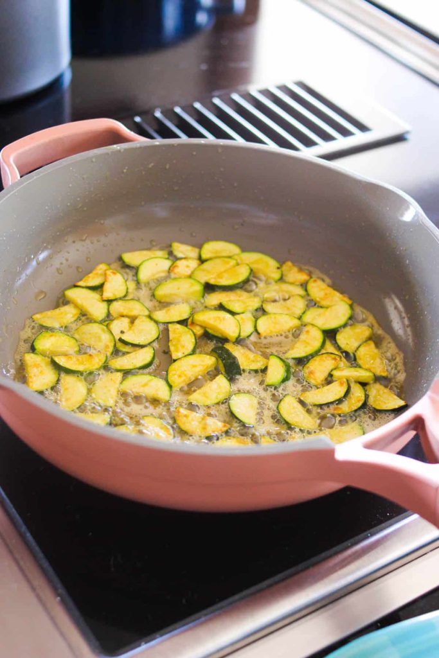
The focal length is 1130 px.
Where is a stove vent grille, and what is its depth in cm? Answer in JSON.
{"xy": [277, 121], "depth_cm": 103.8}
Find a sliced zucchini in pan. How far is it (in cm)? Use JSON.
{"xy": [198, 423], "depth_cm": 75.2}
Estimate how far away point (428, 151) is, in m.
1.031
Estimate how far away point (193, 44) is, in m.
1.184
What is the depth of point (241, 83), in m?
1.110
